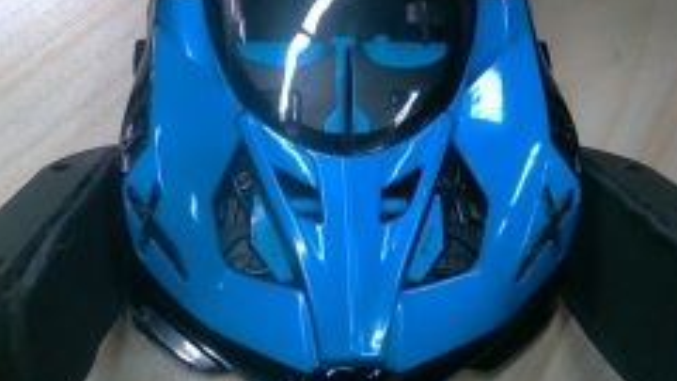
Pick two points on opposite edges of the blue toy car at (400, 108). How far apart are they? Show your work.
Physical span ≈ 6.2 cm
Edge pixels: (128, 108), (565, 108)
Span in pixels = 565 - 128 = 437 px
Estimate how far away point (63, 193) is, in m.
0.08
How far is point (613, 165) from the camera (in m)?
0.08
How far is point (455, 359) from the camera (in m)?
0.08
